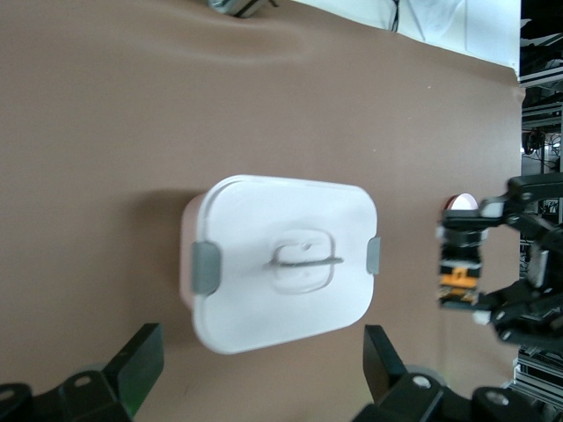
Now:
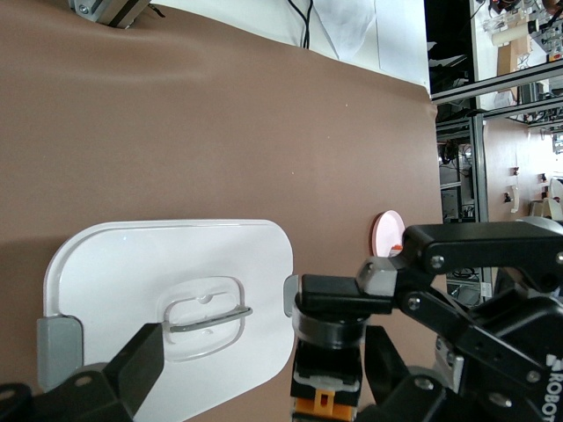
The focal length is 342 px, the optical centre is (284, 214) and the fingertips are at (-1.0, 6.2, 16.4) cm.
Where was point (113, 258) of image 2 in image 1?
[243, 203]
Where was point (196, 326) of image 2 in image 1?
[301, 265]
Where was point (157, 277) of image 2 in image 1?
[272, 223]
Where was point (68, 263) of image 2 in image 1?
[215, 202]
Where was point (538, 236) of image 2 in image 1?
out of view
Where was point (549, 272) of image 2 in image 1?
out of view
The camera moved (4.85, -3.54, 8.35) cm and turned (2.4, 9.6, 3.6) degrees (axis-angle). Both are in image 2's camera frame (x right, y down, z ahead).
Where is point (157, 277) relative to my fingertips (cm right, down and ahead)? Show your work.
Same point in image 1: (272, 223)
Lens distortion: small
With the camera's turn undone = (272, 223) rotated by (-2.4, -9.6, -3.6) degrees = (215, 240)
Shift in x = 215 − 157 = 58 px
Pixels from centre = 215 − 284 = -69 px
Depth = (focal length × move right − pixels from centre × move ahead) ÷ shift = (342 × 4.85 − (-69) × 8.35) ÷ 58 = (1658.7 − (-576.15)) ÷ 58 = 2234.85 ÷ 58 = 38.5 cm
Right of the camera = (x − centre x) × depth ÷ focal length = (157 − 284) × 38.5 ÷ 342 = -14.3 cm
Down from the camera = (y − centre y) × depth ÷ focal length = (277 − 214) × 38.5 ÷ 342 = 7.1 cm
Offset = (right, down, depth) − fingertips = (-14.3, 7.1, 38.5) − (-1.0, 6.2, 16.4) = (-13.3, 0.9, 22.1) cm
Between the fingers? no
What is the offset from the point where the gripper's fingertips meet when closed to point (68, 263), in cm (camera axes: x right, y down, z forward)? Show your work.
Same point in image 1: (215, 202)
Lens distortion: small
With the camera's turn undone = (215, 202) rotated by (-2.4, -9.6, -3.6) degrees = (153, 223)
Shift in x = 153 − 68 = 85 px
Pixels from centre = 153 − 284 = -131 px
Depth = (focal length × move right − pixels from centre × move ahead) ÷ shift = (342 × 4.85 − (-131) × 8.35) ÷ 85 = (1658.7 − (-1093.85)) ÷ 85 = 2752.55 ÷ 85 = 32.4 cm
Right of the camera ≈ -20.7 cm
Down from the camera ≈ 4.7 cm
Offset = (right, down, depth) − fingertips = (-20.7, 4.7, 32.4) − (-1.0, 6.2, 16.4) = (-19.7, -1.5, 16.0) cm
Between the fingers? no
